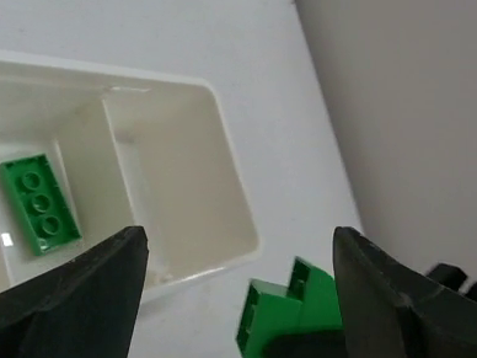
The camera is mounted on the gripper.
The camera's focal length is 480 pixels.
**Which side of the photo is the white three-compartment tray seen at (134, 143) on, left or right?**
left

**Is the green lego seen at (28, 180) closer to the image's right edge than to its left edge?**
no

